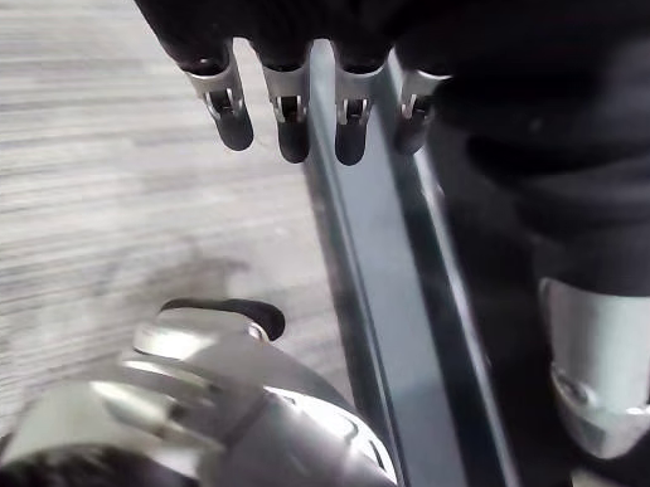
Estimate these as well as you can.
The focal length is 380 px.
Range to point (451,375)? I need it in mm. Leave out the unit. 574
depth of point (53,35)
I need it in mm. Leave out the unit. 532
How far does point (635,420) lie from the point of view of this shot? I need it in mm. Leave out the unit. 114
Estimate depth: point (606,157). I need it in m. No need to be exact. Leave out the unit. 0.06
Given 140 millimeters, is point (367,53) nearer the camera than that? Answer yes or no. Yes
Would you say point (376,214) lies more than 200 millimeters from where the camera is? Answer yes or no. Yes
